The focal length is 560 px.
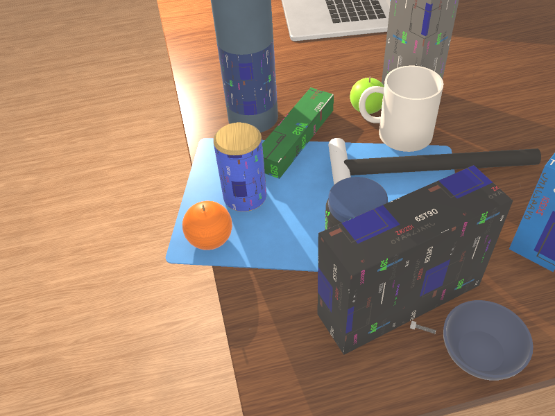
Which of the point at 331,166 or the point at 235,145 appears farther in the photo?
the point at 331,166

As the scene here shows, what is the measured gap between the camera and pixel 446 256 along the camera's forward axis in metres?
0.614

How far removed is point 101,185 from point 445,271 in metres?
1.383

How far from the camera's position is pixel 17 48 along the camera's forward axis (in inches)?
93.04

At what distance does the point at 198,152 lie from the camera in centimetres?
91.9

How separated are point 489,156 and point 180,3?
0.781m

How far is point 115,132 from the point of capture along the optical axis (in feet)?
6.428

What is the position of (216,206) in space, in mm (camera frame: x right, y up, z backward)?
(-83, 1, -755)

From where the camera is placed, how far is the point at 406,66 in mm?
874

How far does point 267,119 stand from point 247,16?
19.5 centimetres

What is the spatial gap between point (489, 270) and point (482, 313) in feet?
0.280

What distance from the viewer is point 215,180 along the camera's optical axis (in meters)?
0.873

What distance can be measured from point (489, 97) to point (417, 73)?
0.183 metres

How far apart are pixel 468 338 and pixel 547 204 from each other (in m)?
0.188

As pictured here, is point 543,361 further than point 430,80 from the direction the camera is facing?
No

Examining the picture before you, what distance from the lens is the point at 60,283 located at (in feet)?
5.049

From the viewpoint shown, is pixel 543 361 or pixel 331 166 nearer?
pixel 543 361

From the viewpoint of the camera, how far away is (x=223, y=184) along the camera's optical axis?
31.34 inches

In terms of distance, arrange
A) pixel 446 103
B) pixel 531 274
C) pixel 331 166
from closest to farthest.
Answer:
pixel 531 274 < pixel 331 166 < pixel 446 103

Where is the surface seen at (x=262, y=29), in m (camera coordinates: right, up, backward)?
(-0.022, 0.262, -0.813)

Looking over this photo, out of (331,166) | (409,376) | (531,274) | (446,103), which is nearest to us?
(409,376)

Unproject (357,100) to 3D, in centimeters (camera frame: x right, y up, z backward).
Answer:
(13.5, 18.0, -93.5)

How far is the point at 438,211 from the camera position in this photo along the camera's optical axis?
592 mm
